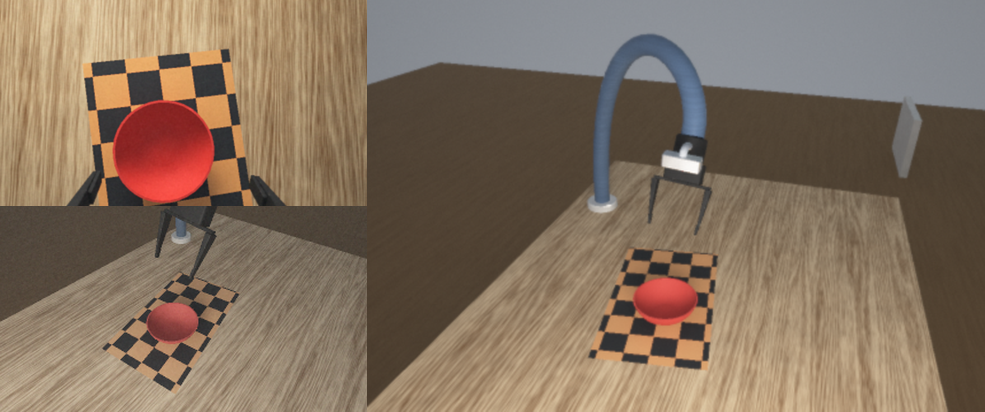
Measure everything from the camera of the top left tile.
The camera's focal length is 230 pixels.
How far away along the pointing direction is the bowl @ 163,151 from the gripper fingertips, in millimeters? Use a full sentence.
The fingertips would come level with the bowl @ 163,151 after a forward move of 194 mm.
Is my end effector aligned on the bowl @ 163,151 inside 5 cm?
No.
